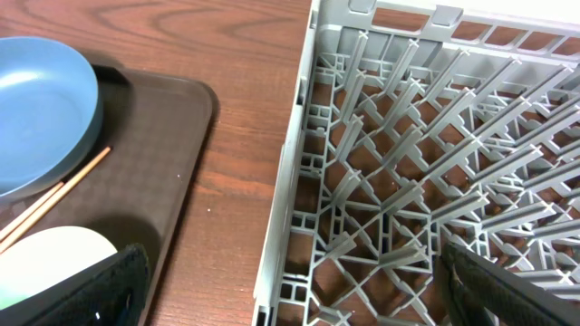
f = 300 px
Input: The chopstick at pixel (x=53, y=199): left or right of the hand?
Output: left
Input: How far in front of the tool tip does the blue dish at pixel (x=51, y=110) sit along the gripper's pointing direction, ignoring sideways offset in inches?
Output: 10.6
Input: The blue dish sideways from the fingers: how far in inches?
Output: left 11.3
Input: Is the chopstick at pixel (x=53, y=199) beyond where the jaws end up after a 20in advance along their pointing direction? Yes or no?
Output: No
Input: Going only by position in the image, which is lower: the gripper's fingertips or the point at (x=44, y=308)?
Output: The point at (x=44, y=308)
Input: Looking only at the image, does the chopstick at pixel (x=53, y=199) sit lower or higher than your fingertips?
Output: Higher
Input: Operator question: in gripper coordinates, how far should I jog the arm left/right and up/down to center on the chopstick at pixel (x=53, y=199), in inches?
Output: left 9.7 / down 3.6
